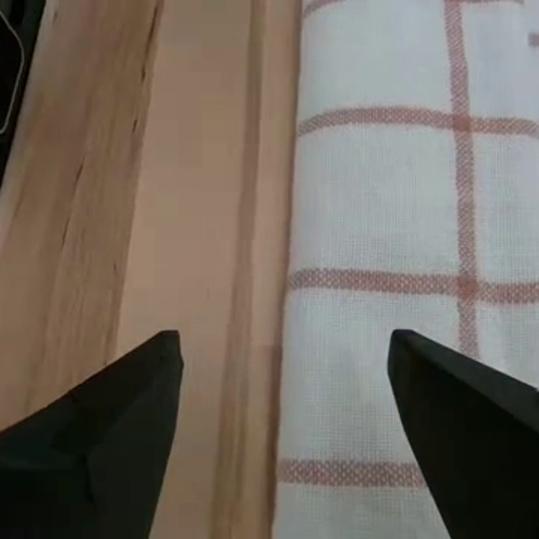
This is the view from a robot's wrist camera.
Figure out the three-component gripper-frame offset to the cloth near (511, 178).
a. right 8.1 cm / down 2.7 cm / forward 7.2 cm b. left 8.1 cm / up 2.7 cm / forward 7.2 cm c. right 8.1 cm / up 2.7 cm / forward 7.2 cm d. left 8.1 cm / down 2.7 cm / forward 7.2 cm

c

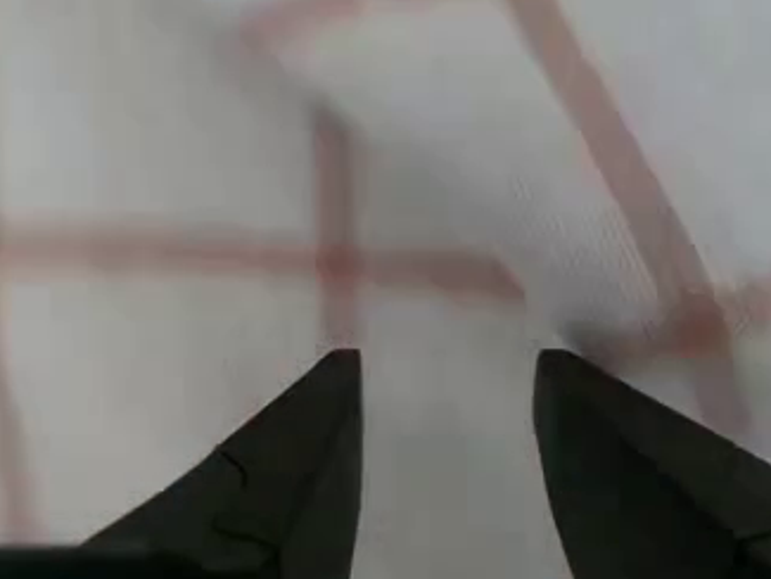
Figure out the three-component gripper-frame offset to the cloth near (136, 112).
a. right 5.4 cm / up 3.2 cm / forward 3.8 cm b. left 5.4 cm / up 3.2 cm / forward 3.8 cm c. left 5.4 cm / down 3.2 cm / forward 3.8 cm d. right 5.4 cm / down 3.2 cm / forward 3.8 cm

b

